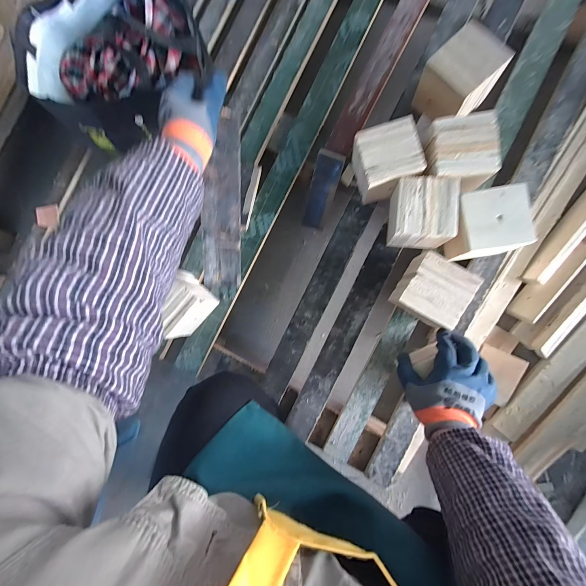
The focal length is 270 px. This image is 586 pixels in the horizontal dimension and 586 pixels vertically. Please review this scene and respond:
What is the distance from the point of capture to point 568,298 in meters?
0.558

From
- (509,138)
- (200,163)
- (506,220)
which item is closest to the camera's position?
(200,163)

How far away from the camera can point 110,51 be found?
16.87 inches

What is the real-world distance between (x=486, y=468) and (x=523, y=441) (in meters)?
0.369

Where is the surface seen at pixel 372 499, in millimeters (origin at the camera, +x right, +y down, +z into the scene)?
(97, 253, 330)

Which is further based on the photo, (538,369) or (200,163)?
(538,369)

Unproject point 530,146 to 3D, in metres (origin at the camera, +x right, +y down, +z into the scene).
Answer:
(0.441, -0.272, 0.501)

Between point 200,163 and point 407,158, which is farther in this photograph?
point 407,158

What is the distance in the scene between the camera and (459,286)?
418 mm

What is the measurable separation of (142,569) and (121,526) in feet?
0.077

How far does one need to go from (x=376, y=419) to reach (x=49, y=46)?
920mm

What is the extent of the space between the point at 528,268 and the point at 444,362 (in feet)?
1.237

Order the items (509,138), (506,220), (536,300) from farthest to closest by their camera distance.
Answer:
(536,300) → (509,138) → (506,220)

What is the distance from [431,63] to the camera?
0.440 m

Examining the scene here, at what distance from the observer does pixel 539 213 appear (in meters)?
0.557

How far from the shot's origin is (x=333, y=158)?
1.738ft

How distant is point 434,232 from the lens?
0.430m

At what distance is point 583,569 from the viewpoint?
8.85 inches

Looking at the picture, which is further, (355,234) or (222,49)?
(222,49)

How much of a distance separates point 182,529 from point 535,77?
828mm

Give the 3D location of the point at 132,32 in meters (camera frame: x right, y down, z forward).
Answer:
(-0.265, -0.431, 0.446)

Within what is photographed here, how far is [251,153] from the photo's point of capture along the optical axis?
571 millimetres
